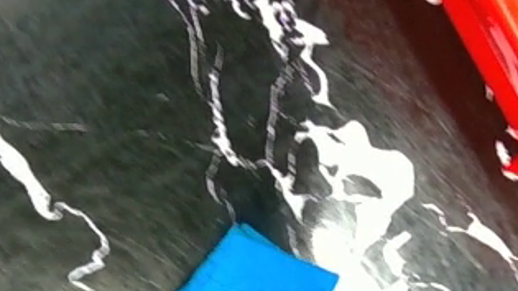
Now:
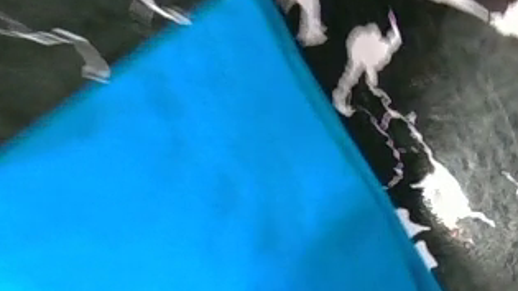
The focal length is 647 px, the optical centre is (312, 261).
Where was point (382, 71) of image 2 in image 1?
out of view
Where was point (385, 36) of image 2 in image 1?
out of view
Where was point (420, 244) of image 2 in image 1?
out of view
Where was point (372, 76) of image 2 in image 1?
out of view
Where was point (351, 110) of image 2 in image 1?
out of view
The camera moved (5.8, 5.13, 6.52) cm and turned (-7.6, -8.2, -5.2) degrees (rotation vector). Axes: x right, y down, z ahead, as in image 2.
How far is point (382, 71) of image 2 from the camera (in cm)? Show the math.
Same point in image 1: out of view, so can't triangulate
Depth by eye: about 15.0 cm
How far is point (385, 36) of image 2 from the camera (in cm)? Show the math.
Same point in image 1: out of view, so can't triangulate
Depth by eye: about 14.7 cm
